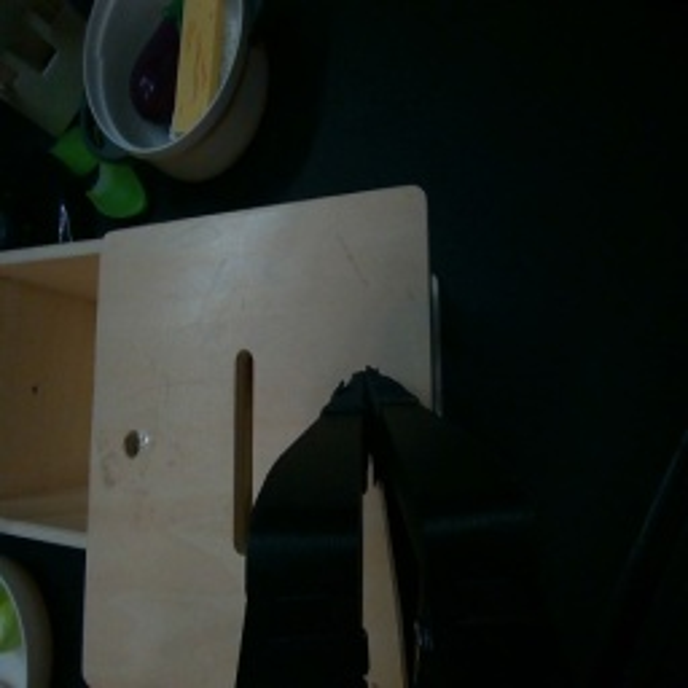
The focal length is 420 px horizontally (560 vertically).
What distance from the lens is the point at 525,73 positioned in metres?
0.24

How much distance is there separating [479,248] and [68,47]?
31.8cm

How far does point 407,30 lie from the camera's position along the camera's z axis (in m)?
0.27

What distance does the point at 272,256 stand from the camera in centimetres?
16.2

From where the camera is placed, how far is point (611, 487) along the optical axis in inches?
8.12

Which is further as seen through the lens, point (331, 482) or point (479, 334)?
point (479, 334)

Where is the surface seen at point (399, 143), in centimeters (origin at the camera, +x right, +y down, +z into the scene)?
(3.4, -9.3, 26.1)

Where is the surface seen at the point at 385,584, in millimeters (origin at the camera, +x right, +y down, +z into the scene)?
(14, 58, 135)

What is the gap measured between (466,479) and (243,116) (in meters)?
0.24

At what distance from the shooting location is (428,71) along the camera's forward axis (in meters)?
0.26

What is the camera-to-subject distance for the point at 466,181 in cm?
24.6

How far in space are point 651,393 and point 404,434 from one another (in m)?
0.17

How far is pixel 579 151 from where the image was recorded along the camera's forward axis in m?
0.23

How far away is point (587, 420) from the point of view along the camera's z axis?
8.38 inches

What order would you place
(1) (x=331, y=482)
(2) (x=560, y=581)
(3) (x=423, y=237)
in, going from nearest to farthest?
(1) (x=331, y=482) → (3) (x=423, y=237) → (2) (x=560, y=581)

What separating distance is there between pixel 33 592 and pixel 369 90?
1.154 ft

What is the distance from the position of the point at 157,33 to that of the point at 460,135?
210 millimetres

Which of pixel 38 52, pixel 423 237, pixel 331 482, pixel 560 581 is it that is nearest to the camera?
pixel 331 482

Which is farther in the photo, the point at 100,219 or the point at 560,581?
the point at 100,219

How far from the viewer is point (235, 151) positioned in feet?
0.92

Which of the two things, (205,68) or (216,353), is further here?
(205,68)

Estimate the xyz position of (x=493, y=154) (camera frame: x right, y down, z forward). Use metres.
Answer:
(0.087, -0.083, 0.243)

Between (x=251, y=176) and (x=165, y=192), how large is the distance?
0.07m
